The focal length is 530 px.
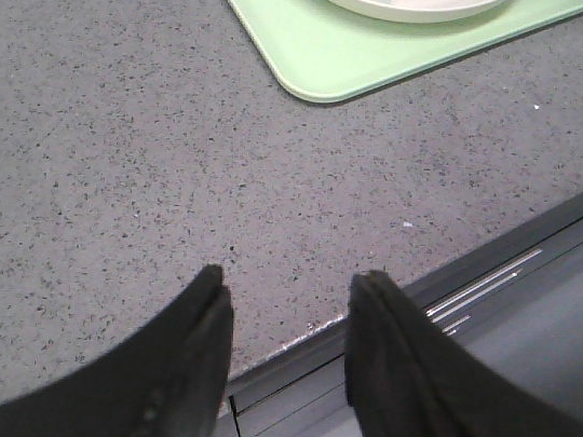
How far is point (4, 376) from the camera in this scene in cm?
26.4

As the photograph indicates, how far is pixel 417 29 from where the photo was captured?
38.4 cm

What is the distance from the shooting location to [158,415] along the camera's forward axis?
0.070m

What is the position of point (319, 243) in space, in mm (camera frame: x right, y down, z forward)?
(16, 14, 304)

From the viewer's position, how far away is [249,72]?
362 millimetres

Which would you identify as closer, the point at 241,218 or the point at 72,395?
the point at 72,395

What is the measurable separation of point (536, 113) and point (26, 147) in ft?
1.085

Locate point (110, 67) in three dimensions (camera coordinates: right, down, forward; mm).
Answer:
(-123, -103, 358)

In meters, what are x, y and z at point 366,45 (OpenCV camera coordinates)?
(0.054, -0.125, 0.374)

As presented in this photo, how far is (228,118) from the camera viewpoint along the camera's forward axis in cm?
34.3

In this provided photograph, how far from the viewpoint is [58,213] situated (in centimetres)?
30.5

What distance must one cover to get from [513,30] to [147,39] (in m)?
0.266

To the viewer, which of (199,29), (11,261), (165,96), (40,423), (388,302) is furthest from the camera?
(199,29)

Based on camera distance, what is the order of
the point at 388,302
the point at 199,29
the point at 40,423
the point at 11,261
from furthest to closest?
the point at 199,29, the point at 11,261, the point at 388,302, the point at 40,423

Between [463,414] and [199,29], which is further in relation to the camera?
[199,29]

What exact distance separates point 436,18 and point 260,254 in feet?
0.692

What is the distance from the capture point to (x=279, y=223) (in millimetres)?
309

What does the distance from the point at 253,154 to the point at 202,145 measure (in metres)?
0.033

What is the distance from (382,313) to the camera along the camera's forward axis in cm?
9.9

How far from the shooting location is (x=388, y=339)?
9.6 cm

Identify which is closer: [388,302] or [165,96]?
[388,302]

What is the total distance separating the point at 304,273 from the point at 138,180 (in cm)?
11.4

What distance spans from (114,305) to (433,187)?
7.70 inches
